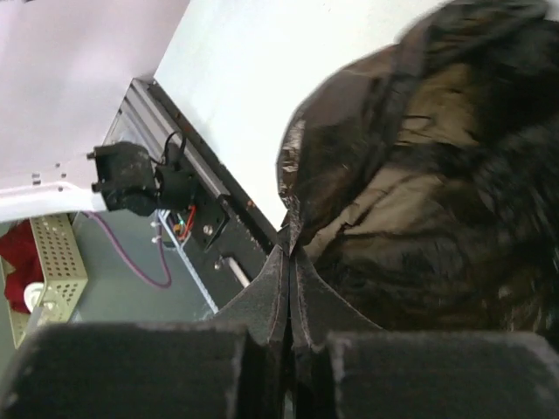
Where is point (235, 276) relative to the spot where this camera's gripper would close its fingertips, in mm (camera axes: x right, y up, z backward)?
(-64, -76, -375)

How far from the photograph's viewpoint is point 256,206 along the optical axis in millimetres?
519

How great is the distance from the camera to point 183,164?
2.015 feet

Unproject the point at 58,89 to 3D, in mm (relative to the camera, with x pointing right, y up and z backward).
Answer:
(-403, 219, -696)

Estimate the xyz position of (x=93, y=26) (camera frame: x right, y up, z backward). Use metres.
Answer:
(-0.322, 0.318, -0.660)

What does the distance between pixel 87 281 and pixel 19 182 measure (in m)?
0.410

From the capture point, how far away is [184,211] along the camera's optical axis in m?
0.592

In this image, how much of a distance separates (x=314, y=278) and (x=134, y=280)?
2.151 ft

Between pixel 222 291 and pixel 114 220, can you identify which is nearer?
pixel 222 291

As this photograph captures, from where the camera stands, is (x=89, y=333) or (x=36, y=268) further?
(x=36, y=268)

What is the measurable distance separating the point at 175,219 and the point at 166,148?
0.121 m

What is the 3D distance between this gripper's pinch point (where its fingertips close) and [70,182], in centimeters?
41.2

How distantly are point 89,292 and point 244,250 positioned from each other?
18.18 inches

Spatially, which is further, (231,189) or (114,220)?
(114,220)

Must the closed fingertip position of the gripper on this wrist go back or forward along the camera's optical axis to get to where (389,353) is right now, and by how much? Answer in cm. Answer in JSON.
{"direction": "back", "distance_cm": 11.8}

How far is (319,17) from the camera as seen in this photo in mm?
474

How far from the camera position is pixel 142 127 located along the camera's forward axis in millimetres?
720

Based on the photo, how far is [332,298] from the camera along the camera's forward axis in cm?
9.0

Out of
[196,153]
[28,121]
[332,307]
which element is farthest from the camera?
[28,121]

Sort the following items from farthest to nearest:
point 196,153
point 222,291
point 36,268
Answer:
point 36,268 → point 196,153 → point 222,291

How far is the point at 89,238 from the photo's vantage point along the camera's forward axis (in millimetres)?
822

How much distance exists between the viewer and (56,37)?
64.0cm

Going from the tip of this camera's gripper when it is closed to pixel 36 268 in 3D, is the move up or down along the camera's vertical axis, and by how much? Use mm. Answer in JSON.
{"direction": "down", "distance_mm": 115}

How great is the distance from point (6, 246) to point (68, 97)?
1.398 feet

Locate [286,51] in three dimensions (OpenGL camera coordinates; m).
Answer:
(0.009, 0.214, -0.506)

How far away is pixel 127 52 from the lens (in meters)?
0.720
